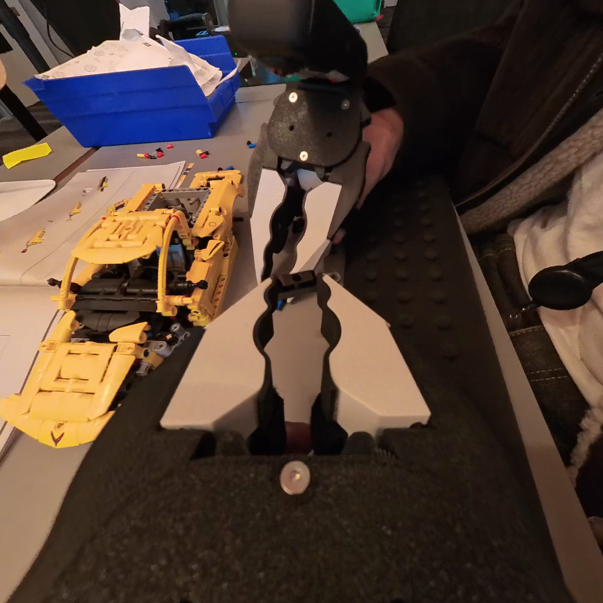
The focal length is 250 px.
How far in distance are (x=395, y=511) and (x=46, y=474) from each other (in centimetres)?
22.9

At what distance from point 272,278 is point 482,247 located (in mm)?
301

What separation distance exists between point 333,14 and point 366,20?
1286 mm

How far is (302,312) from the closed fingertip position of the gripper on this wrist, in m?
0.07

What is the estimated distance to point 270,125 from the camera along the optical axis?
194mm

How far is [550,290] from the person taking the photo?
0.607ft

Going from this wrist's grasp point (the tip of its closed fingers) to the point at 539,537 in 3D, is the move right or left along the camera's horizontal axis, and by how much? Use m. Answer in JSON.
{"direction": "right", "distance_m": 0.100}

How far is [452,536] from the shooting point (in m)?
0.04

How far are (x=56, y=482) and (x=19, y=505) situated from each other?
0.069ft

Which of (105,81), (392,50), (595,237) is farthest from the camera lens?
(392,50)

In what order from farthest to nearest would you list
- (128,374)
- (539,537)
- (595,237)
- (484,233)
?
(484,233), (595,237), (128,374), (539,537)

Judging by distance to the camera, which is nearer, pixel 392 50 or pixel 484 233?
pixel 484 233

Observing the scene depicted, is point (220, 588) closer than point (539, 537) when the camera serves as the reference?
Yes

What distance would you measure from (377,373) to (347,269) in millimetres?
156

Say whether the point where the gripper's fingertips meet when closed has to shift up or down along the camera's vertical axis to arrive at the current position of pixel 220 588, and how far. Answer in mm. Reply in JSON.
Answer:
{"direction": "down", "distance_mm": 57}

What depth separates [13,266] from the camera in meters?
0.26

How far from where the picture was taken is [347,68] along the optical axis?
155 millimetres

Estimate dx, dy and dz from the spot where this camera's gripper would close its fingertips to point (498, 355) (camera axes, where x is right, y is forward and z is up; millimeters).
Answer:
(141, 28, -53)

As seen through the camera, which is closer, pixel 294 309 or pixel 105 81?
pixel 294 309

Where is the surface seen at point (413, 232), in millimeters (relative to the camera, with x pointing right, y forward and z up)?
(101, 229, 62)

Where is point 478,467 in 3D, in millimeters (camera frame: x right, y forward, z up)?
(38, 55, -36)

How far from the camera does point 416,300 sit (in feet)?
0.61

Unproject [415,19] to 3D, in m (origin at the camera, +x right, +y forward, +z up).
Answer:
(0.409, 0.912, 1.017)

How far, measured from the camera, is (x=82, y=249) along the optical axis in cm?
19.0

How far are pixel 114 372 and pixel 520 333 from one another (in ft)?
1.01

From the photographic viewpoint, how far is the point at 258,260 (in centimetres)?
21.7

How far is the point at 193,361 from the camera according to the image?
80 mm
